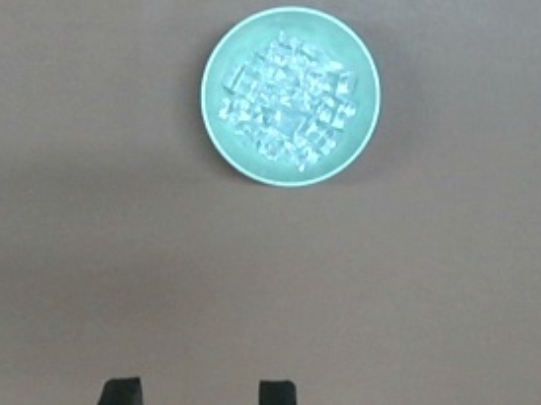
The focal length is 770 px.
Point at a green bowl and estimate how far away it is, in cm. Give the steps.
Location: (312, 26)
Endpoints: (291, 6), (291, 186)
Apparent size = 186 - 6 = 180 px
Real size ~ 14.0 cm
Depth = focal length * real size / apparent size = 770 * 14.0 / 180 = 59.9 cm
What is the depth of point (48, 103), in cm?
63.1
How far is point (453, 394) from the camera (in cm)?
66.1
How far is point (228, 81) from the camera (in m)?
0.604
